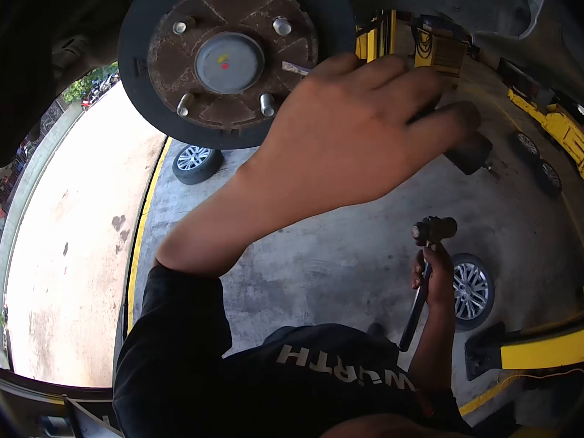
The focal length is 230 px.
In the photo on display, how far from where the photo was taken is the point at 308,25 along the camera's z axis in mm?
125

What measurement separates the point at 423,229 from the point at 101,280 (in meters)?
2.66

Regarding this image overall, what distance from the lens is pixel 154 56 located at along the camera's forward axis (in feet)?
0.38

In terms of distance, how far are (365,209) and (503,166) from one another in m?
2.29

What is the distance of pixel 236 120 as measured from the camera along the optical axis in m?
0.20

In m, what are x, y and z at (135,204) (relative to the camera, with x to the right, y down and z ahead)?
(-1.816, -0.158, 2.131)

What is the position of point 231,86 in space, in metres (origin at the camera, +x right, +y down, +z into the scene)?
(-0.047, -0.102, 0.147)

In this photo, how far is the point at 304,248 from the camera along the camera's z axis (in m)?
1.65

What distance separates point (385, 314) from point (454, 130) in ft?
5.04

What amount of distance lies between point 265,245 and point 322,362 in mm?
1432

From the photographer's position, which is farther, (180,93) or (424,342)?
(424,342)

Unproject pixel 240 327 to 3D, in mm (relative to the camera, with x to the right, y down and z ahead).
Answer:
(-351, 745, 1380)

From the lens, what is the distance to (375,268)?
4.914 ft

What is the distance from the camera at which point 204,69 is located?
12.9 cm

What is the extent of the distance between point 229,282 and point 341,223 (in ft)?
3.05

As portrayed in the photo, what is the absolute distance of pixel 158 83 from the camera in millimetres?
139

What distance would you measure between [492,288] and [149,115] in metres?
1.93

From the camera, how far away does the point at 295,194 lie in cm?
13.8

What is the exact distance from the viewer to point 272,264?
162.2cm
